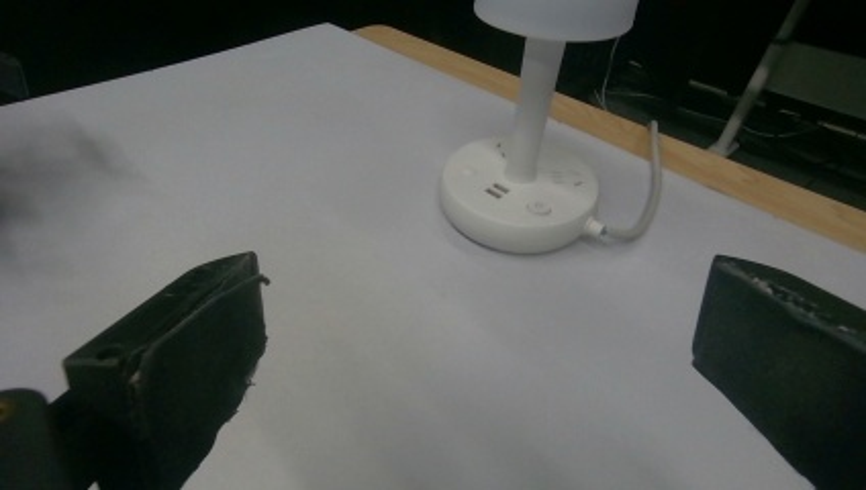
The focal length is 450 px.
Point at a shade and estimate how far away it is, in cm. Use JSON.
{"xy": [564, 25], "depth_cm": 21.7}
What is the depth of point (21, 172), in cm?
36.3
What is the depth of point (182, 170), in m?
0.372
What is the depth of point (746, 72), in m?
1.634
